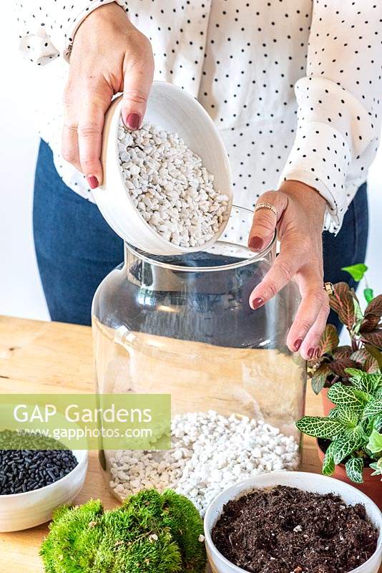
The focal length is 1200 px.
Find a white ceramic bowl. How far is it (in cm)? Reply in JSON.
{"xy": [197, 140], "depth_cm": 106.1}
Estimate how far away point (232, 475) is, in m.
1.059
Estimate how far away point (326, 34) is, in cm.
121.9
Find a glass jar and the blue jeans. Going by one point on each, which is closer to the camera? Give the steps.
Glass jar: at (202, 364), depth ≈ 108.0 cm
Blue jeans: at (101, 249), depth ≈ 146.8 cm
Depths: 108.0 < 146.8
Answer: glass jar
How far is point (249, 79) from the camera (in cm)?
129.0
